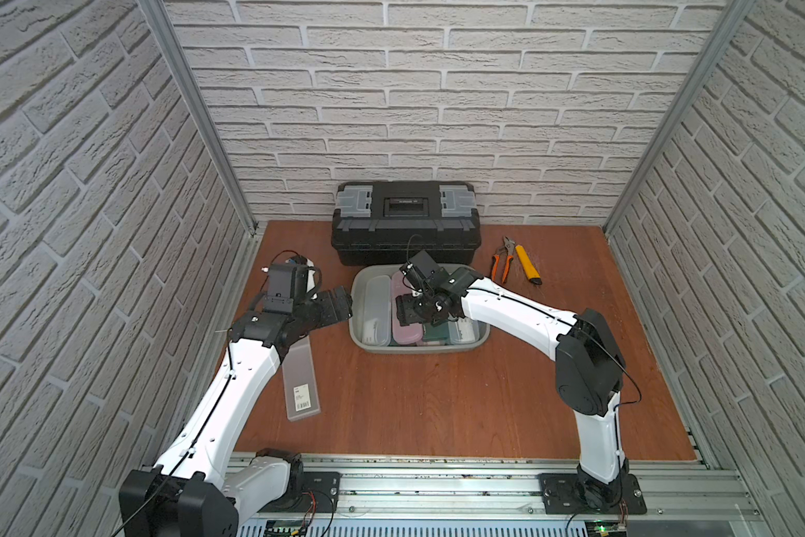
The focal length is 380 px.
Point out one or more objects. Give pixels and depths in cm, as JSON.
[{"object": "orange handled pliers", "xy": [508, 246], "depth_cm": 117.1}, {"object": "black plastic toolbox", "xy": [413, 221], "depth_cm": 99.8}]
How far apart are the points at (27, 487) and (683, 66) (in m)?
1.460
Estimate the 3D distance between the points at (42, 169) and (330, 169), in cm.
65.2
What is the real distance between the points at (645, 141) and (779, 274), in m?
0.494
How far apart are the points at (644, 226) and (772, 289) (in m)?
0.427
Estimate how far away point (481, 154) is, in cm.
107.6
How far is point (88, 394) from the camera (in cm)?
64.5
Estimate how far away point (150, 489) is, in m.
0.383
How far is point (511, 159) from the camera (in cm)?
108.4
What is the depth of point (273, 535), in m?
0.738
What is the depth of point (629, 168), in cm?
110.0
